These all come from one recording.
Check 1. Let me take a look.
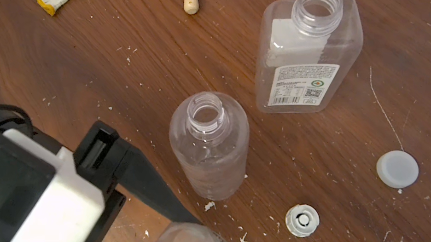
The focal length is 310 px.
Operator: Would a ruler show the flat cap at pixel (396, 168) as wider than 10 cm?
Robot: No
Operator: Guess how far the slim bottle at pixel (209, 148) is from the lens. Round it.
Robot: 26 cm
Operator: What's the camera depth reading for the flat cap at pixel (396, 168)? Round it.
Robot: 36 cm
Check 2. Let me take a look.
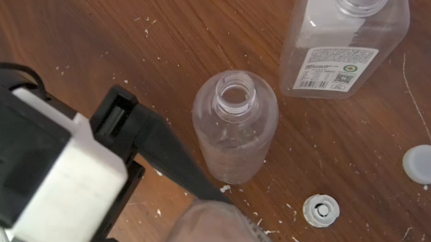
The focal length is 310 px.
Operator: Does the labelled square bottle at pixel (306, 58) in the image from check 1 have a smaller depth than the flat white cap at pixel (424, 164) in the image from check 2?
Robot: Yes
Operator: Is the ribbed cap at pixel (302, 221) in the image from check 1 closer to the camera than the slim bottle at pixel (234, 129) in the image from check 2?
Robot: No
